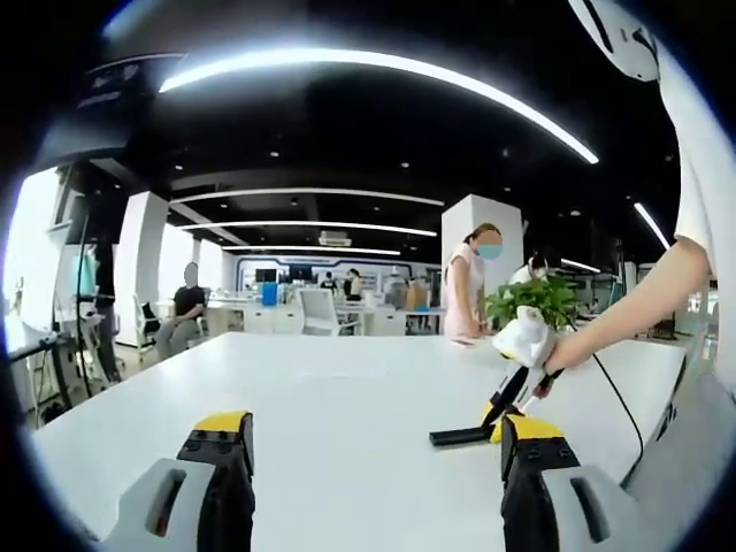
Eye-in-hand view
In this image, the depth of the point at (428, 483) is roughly 225 mm.
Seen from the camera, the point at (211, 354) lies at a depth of 661 mm.
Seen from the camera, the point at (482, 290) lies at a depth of 1406 mm.
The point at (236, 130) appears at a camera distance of 1813 mm.
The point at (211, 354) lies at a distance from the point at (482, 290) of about 1433 mm.
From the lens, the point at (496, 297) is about 815 mm away.
